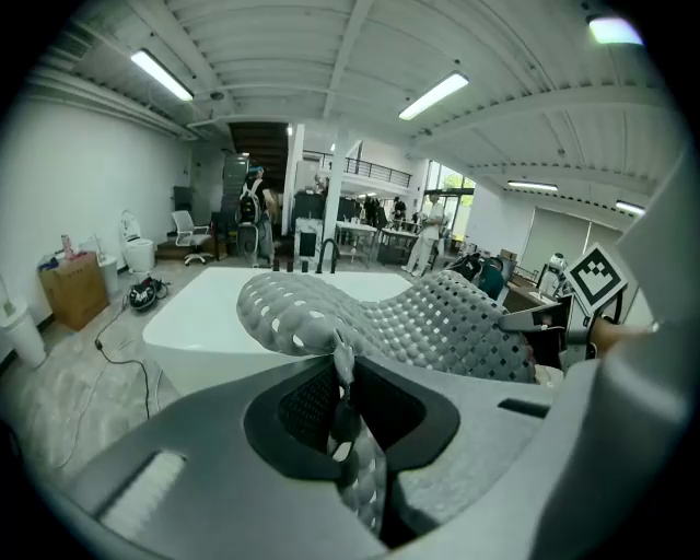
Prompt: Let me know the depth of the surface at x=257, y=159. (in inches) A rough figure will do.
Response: 124 inches

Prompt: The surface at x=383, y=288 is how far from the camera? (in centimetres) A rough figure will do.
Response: 111 centimetres

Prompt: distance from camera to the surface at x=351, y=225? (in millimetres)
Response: 3004 millimetres

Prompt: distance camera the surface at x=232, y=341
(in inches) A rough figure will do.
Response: 20 inches

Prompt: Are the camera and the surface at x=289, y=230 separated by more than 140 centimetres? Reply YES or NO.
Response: YES

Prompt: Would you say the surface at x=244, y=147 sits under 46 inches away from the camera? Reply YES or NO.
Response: NO

